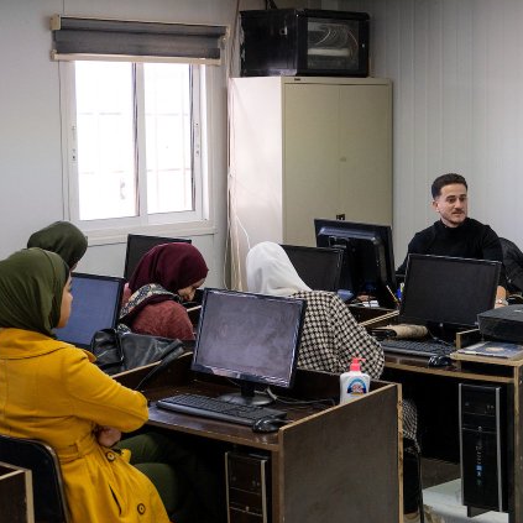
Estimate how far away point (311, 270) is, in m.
5.723
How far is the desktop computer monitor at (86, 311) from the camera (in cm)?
521.9
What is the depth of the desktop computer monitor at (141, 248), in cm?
655.5
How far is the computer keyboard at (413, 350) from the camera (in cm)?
502.3
